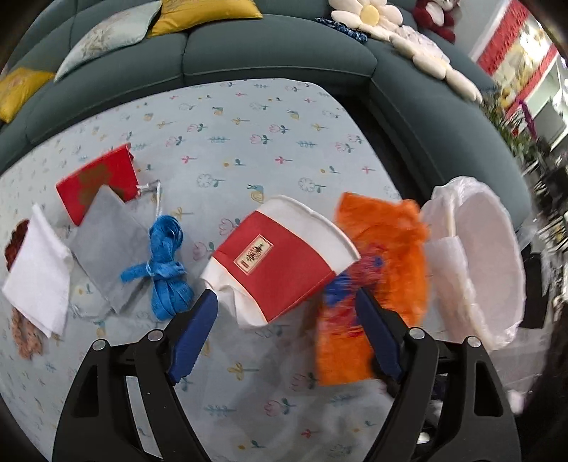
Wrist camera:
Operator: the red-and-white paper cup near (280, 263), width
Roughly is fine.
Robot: 74 millimetres
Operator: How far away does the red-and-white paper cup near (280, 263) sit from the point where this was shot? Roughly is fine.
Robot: 131 millimetres
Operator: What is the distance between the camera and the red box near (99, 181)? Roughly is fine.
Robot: 143 millimetres
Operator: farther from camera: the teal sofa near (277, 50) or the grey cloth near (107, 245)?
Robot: the teal sofa
